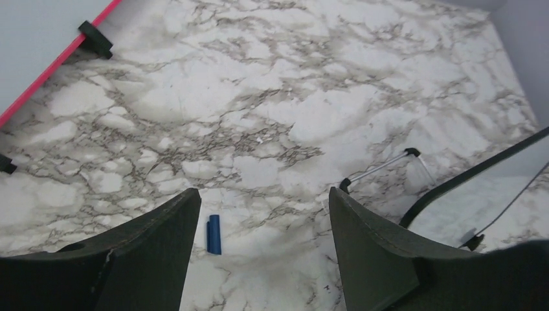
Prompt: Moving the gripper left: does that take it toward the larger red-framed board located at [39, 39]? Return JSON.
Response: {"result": true}

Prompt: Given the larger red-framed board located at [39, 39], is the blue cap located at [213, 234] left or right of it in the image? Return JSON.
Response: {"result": "right"}

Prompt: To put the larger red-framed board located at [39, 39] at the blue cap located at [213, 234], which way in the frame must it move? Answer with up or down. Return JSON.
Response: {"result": "down"}

